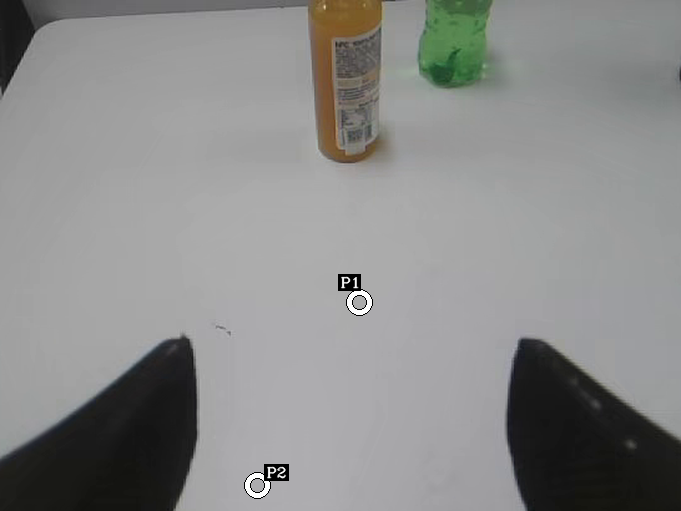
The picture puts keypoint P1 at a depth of 41.5 centimeters.
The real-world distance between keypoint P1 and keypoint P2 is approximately 13.2 centimeters.
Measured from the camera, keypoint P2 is 34.0 centimeters away.
